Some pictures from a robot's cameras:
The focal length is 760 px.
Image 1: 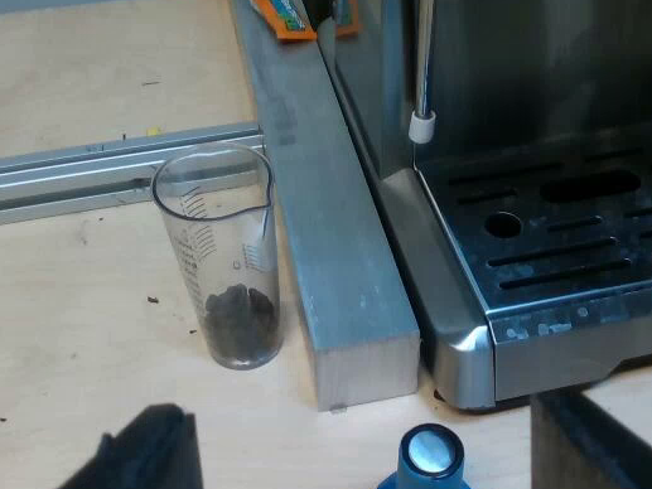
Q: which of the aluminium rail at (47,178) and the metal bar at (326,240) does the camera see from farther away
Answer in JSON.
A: {"estimate": "aluminium rail"}
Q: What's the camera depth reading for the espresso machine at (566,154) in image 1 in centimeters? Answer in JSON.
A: {"estimate_cm": 42.5}
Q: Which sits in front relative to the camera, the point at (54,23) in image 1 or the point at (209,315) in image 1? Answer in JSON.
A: {"estimate": "point at (209,315) in image 1"}
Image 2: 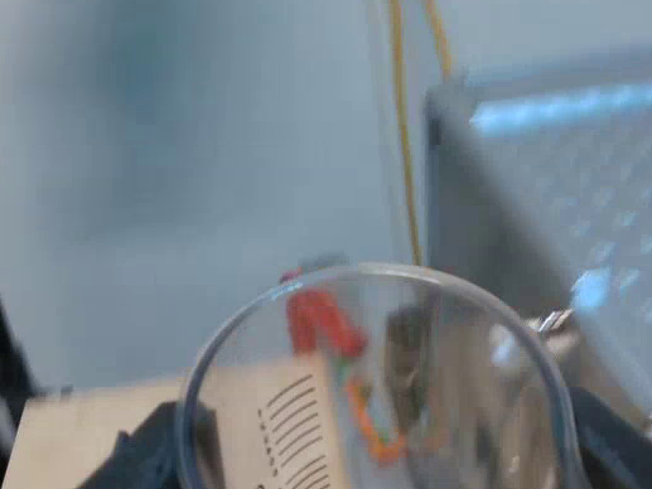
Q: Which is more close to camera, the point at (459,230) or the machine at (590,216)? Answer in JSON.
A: {"estimate": "machine at (590,216)"}
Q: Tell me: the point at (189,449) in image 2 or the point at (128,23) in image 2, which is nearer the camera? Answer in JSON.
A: {"estimate": "point at (189,449) in image 2"}
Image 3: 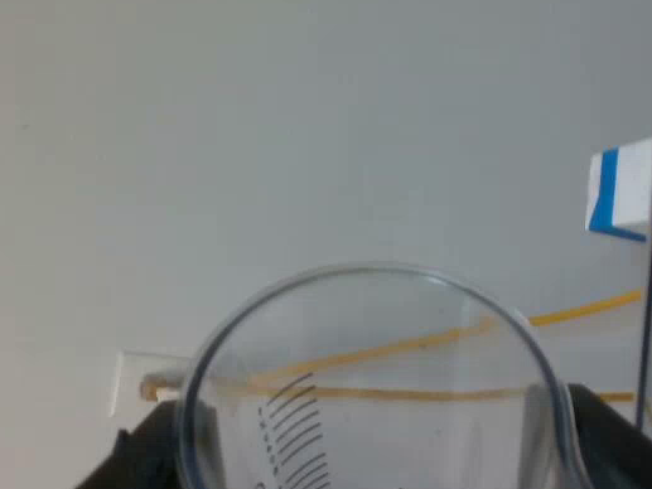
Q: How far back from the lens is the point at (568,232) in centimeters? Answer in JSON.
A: {"estimate_cm": 82.2}
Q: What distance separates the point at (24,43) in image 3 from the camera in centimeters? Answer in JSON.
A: {"estimate_cm": 88.5}
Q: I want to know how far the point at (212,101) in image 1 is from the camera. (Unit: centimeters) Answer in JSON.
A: {"estimate_cm": 57.2}
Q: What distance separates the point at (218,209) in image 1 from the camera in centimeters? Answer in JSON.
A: {"estimate_cm": 37.2}
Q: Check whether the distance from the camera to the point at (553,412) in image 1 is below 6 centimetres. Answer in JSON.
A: {"estimate": false}
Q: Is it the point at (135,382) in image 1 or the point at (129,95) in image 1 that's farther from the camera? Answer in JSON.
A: {"estimate": "point at (129,95) in image 1"}
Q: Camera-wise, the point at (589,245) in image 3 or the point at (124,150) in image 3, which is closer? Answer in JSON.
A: {"estimate": "point at (589,245) in image 3"}
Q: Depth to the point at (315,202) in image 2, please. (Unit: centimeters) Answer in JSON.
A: {"estimate_cm": 119.8}
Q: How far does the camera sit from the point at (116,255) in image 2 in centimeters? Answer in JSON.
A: {"estimate_cm": 120.2}
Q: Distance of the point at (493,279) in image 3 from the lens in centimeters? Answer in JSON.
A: {"estimate_cm": 88.6}
